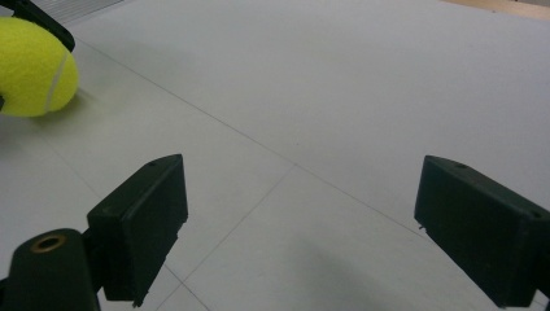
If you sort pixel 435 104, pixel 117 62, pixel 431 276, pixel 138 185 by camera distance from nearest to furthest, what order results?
pixel 138 185, pixel 431 276, pixel 435 104, pixel 117 62

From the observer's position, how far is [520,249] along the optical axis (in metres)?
0.06

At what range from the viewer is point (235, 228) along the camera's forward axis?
0.505 ft

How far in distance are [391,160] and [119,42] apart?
0.30m

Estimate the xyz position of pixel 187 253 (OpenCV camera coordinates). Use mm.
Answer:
(-45, 51, 146)

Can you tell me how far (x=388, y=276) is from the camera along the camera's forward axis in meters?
0.13

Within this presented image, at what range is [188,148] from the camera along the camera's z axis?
19.5cm

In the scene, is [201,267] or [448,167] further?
[201,267]

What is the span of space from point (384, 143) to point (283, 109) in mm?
78

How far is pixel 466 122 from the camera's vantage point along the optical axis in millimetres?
197

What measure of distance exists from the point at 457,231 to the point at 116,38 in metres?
0.35

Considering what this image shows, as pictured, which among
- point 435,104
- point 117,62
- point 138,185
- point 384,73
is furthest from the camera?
point 117,62

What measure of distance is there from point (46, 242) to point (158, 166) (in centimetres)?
3.2

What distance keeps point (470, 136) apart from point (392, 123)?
50mm

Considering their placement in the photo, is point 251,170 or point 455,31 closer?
point 251,170

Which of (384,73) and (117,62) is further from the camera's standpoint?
(117,62)

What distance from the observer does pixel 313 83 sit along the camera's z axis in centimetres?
23.6

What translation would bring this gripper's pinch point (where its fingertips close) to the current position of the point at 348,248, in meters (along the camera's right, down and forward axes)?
(0.029, 0.041, 0.031)

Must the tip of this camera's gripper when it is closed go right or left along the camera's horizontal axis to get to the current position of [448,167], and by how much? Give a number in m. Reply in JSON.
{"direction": "right", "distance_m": 0.043}

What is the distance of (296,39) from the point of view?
28.7cm

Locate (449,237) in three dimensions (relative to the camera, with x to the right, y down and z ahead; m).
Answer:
(0.052, 0.025, 0.083)

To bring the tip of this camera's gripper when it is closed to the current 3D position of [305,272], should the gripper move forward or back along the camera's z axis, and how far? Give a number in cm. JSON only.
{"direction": "forward", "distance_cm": 2.4}

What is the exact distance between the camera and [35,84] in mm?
185

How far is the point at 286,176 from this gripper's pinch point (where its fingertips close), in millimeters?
63

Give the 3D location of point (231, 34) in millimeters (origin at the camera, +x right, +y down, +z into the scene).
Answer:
(-46, -130, 301)

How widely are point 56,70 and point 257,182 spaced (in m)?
0.16

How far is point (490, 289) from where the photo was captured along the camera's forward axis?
0.230 feet
